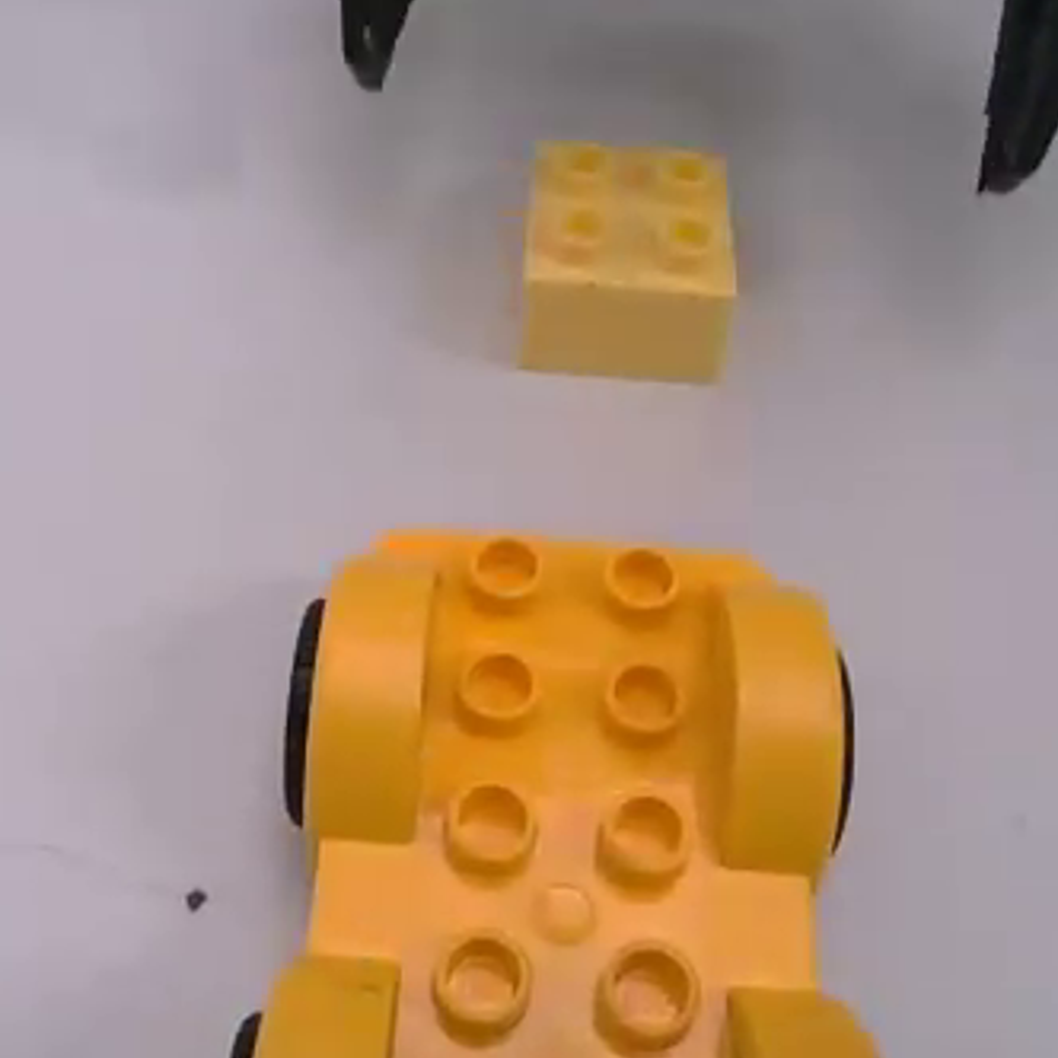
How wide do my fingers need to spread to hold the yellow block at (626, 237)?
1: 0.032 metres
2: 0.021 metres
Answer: 1
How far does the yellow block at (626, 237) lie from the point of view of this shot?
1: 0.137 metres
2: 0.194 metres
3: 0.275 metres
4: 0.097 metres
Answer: 2
